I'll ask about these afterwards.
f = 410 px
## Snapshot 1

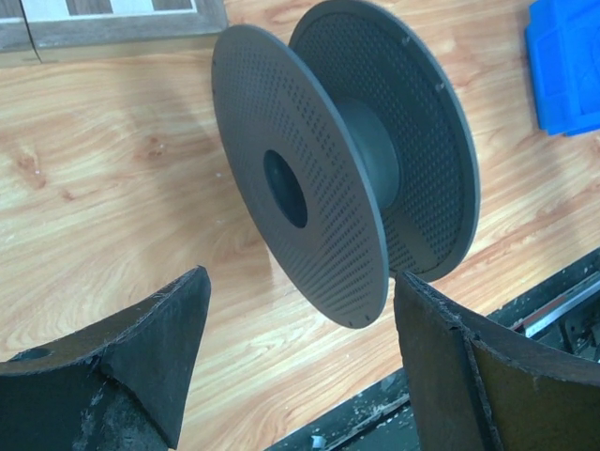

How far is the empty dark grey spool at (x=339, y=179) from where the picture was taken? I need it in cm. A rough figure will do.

From the lens, the empty dark grey spool at (x=339, y=179) is about 19 cm away.

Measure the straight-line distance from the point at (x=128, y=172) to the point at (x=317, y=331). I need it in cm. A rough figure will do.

The straight-line distance between the point at (x=128, y=172) and the point at (x=317, y=331) is 21 cm.

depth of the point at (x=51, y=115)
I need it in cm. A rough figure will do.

In this image, the depth of the point at (x=51, y=115) is roughly 31 cm.

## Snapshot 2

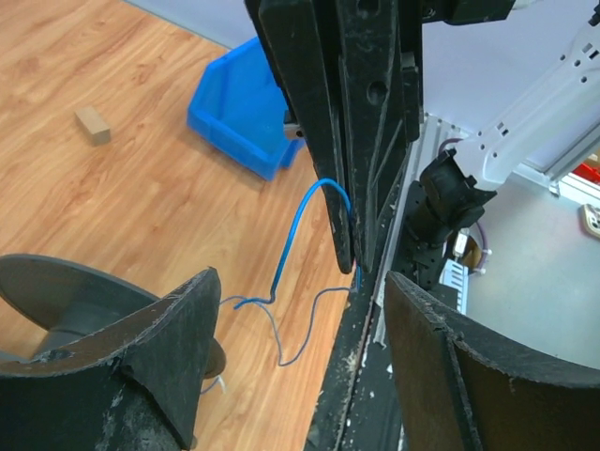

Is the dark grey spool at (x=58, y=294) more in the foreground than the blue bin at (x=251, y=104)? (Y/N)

Y.

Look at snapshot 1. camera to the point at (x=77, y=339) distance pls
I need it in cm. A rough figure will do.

The camera sees the point at (x=77, y=339) at a depth of 8 cm.

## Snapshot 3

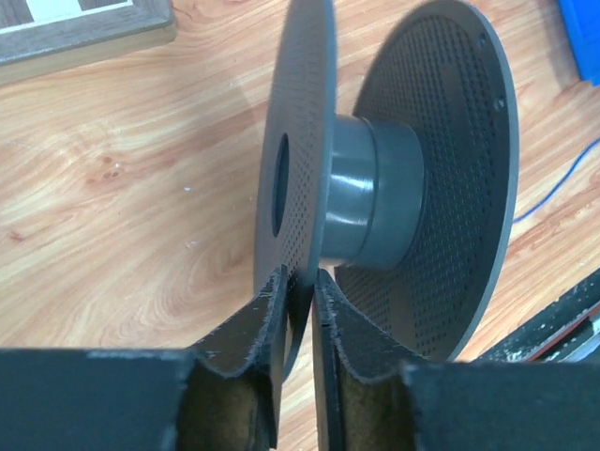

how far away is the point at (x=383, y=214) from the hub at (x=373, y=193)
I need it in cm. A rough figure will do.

The distance separating the hub at (x=373, y=193) and the point at (x=383, y=214) is roughly 1 cm.

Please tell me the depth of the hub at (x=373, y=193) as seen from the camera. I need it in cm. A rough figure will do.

The scene depth at the hub at (x=373, y=193) is 17 cm.

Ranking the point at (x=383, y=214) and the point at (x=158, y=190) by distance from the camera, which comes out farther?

Of the point at (x=383, y=214) and the point at (x=158, y=190), the more distant from the viewpoint is the point at (x=158, y=190).

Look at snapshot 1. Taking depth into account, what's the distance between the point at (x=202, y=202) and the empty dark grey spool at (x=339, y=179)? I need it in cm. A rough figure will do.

The 3D distance between the point at (x=202, y=202) and the empty dark grey spool at (x=339, y=179) comes to 19 cm.

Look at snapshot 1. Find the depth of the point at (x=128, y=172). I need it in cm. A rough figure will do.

The camera sees the point at (x=128, y=172) at a depth of 32 cm.

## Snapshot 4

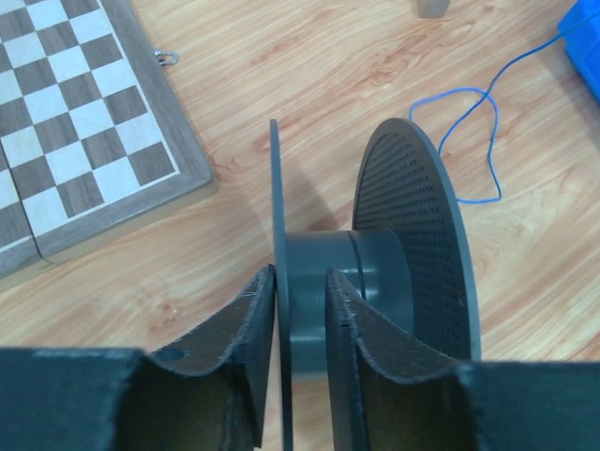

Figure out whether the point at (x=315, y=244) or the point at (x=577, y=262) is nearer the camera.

Of the point at (x=577, y=262) and the point at (x=315, y=244), the camera is closer to the point at (x=315, y=244).

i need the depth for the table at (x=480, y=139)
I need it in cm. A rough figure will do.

The depth of the table at (x=480, y=139) is 37 cm.

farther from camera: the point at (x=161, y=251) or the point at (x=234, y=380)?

Seen from the camera, of the point at (x=161, y=251) and the point at (x=234, y=380) the further one is the point at (x=161, y=251).

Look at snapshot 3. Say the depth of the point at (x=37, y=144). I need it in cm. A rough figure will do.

From where the picture was taken, the point at (x=37, y=144) is about 28 cm away.

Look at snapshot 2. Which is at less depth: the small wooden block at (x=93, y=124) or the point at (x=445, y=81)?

Of the small wooden block at (x=93, y=124) and the point at (x=445, y=81), the lower depth value goes to the small wooden block at (x=93, y=124).

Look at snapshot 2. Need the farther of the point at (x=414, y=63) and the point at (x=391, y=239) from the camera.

Of the point at (x=414, y=63) and the point at (x=391, y=239), the one farther from the camera is the point at (x=391, y=239).

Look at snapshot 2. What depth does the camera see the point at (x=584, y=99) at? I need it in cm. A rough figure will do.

The distance between the camera and the point at (x=584, y=99) comes out to 41 cm.

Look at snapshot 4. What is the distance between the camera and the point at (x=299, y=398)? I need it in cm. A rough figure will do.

The camera is separated from the point at (x=299, y=398) by 30 cm.

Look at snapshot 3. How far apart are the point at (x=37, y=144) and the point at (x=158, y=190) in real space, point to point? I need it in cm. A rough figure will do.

The distance of the point at (x=37, y=144) from the point at (x=158, y=190) is about 9 cm.

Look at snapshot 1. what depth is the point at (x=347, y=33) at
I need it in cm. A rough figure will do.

Seen from the camera, the point at (x=347, y=33) lies at a depth of 24 cm.

